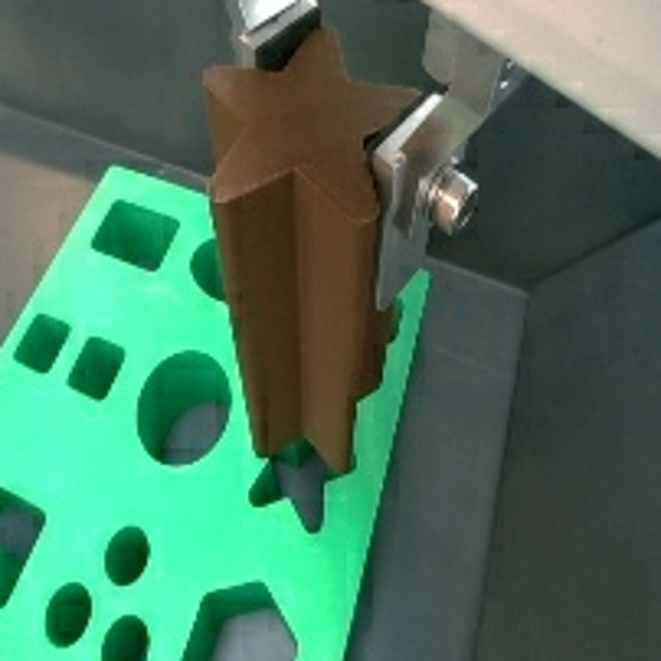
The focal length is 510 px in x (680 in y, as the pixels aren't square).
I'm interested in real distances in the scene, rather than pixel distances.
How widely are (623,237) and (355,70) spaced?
185 mm

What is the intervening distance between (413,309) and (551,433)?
0.308 ft

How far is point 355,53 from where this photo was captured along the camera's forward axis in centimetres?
32.7

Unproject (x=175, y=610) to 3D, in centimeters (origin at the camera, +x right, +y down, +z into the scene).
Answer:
(-7.2, 9.8, 23.6)

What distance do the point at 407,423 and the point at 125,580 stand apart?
176 millimetres

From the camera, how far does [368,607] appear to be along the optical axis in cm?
28.4

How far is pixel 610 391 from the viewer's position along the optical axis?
279mm

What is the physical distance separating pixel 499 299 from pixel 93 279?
27.2cm

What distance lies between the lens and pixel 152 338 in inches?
11.64

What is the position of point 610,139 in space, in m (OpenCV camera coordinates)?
(0.155, -0.080, 0.286)

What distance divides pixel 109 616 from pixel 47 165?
0.31 meters

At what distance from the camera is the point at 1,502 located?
0.977ft

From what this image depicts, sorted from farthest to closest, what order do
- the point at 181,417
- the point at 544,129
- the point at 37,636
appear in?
the point at 181,417, the point at 544,129, the point at 37,636

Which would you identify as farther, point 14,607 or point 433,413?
point 433,413

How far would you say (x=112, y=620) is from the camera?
234 mm

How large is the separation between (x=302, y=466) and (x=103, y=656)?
0.12 metres

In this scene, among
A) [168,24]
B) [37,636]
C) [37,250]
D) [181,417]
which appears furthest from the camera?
[37,250]

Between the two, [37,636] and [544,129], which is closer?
[37,636]

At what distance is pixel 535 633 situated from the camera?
0.25 metres

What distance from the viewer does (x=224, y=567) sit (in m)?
0.24

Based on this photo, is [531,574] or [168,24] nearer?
[531,574]

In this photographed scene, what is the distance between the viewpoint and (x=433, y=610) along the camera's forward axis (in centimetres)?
28.3

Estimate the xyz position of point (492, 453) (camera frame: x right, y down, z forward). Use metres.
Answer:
(0.100, 0.057, 0.320)
